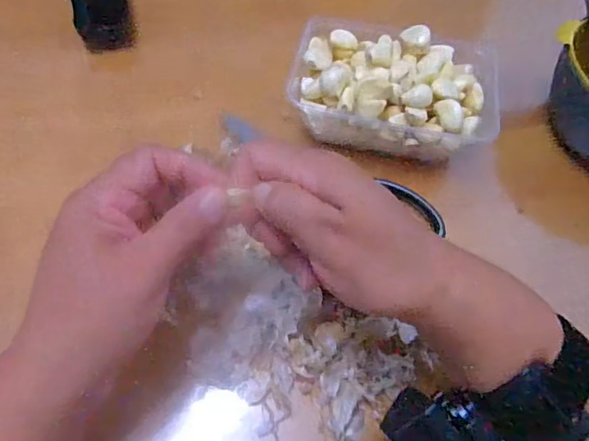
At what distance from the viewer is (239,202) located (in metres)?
0.264

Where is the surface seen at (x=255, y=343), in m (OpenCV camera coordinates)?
(-0.026, 0.078, 0.327)

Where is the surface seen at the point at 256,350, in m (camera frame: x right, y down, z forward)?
(-0.026, 0.082, 0.325)

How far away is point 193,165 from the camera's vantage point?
254 mm

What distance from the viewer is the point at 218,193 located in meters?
0.259

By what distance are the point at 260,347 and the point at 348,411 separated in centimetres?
6.5

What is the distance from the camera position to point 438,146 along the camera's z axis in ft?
1.255

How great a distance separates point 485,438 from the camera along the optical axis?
26.4 cm

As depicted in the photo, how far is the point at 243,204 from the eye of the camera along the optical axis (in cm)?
26.6

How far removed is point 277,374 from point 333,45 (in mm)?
264

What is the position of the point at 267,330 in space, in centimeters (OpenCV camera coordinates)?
(-1.9, 7.0, 32.8)

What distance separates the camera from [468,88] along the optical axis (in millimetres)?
387

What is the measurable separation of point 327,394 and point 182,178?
0.530 ft

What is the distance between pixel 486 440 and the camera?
10.40 inches

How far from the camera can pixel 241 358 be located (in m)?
0.324
